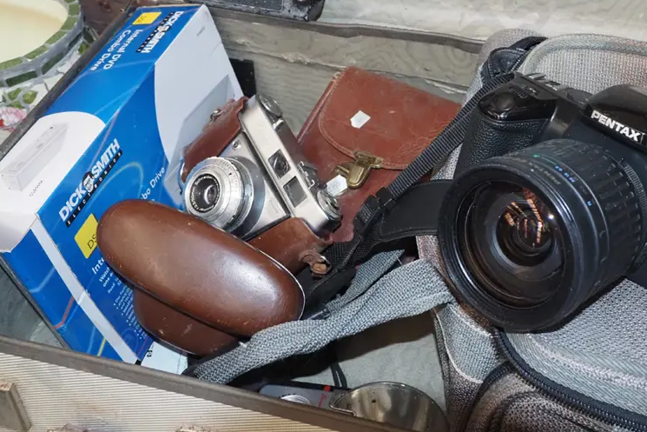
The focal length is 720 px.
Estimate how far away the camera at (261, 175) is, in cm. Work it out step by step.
Endpoints: (184, 206), (340, 207)
Real size ≈ 12.0 cm
Size in the image = √((340 - 184)² + (207 - 206)²) = 156 px
Distance = focal length × real size / size in the image = 720 × 12.0 / 156 = 55.4 cm
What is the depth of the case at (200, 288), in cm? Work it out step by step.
Endpoints: (101, 218), (299, 318)
Real size ≈ 14.0 cm
Size in the image = √((299 - 101)² + (318 - 218)²) = 222 px
Distance = focal length × real size / size in the image = 720 × 14.0 / 222 = 45.4 cm
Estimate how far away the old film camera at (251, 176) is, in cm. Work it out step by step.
Endpoints: (183, 205), (340, 206)
Real size ≈ 12.0 cm
Size in the image = √((340 - 183)² + (206 - 205)²) = 157 px
Distance = focal length × real size / size in the image = 720 × 12.0 / 157 = 55.0 cm
